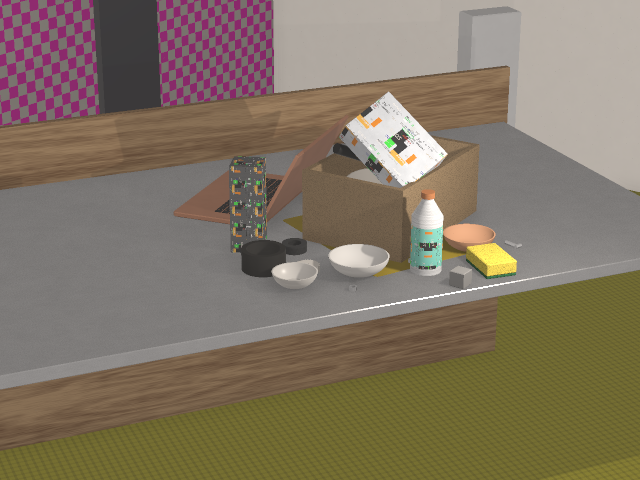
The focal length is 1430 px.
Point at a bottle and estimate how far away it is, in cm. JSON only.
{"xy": [426, 236], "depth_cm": 308.3}
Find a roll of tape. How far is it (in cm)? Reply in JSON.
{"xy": [295, 246], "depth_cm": 322.3}
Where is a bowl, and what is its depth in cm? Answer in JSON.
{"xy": [468, 235], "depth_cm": 330.4}
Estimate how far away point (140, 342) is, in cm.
281.4
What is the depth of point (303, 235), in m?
3.31
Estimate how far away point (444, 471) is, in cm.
377.8
